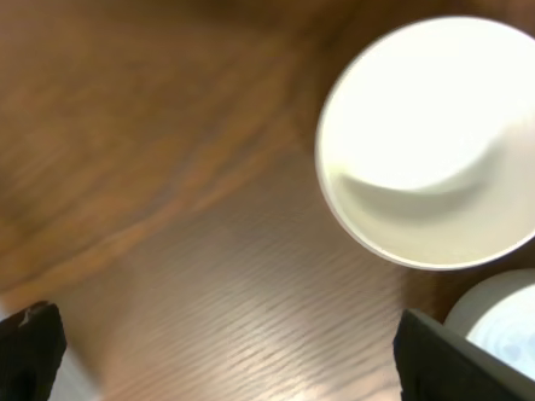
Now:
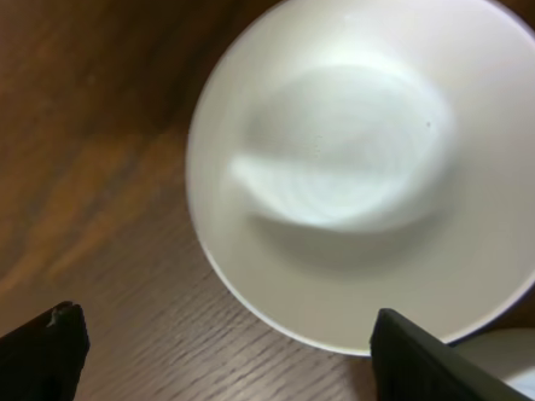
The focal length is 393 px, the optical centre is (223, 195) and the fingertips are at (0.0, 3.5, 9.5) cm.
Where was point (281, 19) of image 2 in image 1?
[383, 48]
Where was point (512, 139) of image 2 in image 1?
out of view
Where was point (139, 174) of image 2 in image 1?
[264, 143]
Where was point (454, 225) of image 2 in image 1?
[491, 191]
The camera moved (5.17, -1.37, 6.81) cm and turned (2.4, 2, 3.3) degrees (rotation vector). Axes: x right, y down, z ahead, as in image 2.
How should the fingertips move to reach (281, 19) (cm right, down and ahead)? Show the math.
Match in image 1: (383, 48)
Lens distortion: small
Without the rotation = (383, 48) rotated by (-2.4, -2, -3.3) degrees = (357, 60)
Disparity in x = 357 − 281 = 76 px
Pixels from centre = 357 − 223 = 134 px
Depth = (focal length × move right − pixels from centre × move ahead) / disparity = (393 × 5.17 − 134 × 6.81) / 76 = (2031.81 − 912.54) / 76 = 1119.27 / 76 = 14.7 cm
Right of the camera = (x − centre x) × depth / focal length = (281 − 223) × 14.7 / 393 = 2.2 cm
Down from the camera = (y − centre y) × depth / focal length = (19 − 195) × 14.7 / 393 = -6.6 cm
From the fingertips = (right, down, depth) − fingertips = (2.2, -6.6, 14.7) − (0.0, 3.5, 9.5) = (2.2, -10.1, 5.2) cm
Between the fingers? no
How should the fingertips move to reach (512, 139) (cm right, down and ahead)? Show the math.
Match in image 1: out of view, so can't triangulate
Depth by eye ≈ 13.8 cm
Right of the camera ≈ 10.3 cm
Down from the camera ≈ -2.0 cm
From the fingertips = (right, down, depth) − fingertips = (10.3, -2.0, 13.8) − (0.0, 3.5, 9.5) = (10.3, -5.5, 4.3) cm
Between the fingers? no
